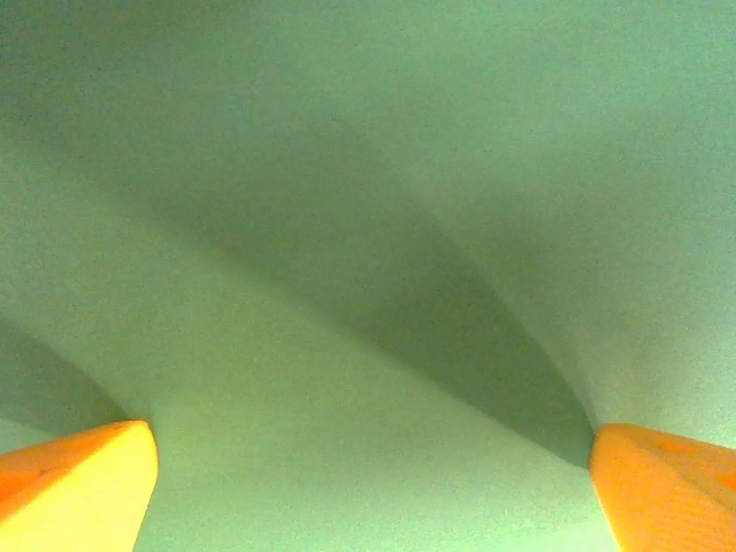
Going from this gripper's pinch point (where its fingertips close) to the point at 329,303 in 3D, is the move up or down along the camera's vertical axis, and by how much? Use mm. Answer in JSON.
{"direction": "up", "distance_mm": 29}

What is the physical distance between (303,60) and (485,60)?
32 millimetres

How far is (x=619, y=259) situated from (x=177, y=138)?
0.09 meters

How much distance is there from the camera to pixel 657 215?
8.3cm

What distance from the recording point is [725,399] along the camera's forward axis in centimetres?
9.1

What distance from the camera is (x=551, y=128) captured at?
80mm

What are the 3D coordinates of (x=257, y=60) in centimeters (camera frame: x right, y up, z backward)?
(-1.9, 3.8, -7.8)

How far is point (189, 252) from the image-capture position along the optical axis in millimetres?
86

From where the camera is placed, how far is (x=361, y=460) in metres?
0.10

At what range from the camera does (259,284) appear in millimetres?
88

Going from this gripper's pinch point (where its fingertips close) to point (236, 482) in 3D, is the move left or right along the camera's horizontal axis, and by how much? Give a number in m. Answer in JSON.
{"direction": "left", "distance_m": 0.029}

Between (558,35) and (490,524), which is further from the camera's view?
(490,524)

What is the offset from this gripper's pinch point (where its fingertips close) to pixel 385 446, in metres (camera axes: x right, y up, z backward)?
(0.003, -0.001, -0.001)

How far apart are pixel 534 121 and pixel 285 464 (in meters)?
0.08

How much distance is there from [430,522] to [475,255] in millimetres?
60

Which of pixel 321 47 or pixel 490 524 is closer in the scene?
pixel 321 47

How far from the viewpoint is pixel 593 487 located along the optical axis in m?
0.10

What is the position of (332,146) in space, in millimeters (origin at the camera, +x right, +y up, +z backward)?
(-6, 24, -81)

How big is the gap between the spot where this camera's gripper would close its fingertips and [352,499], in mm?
15

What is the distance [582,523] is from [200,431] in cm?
8.5

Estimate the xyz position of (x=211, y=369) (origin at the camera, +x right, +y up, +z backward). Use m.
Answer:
(-0.031, -0.018, -0.092)

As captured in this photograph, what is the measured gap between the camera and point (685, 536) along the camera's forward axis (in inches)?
2.69

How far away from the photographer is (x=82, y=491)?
0.233 ft
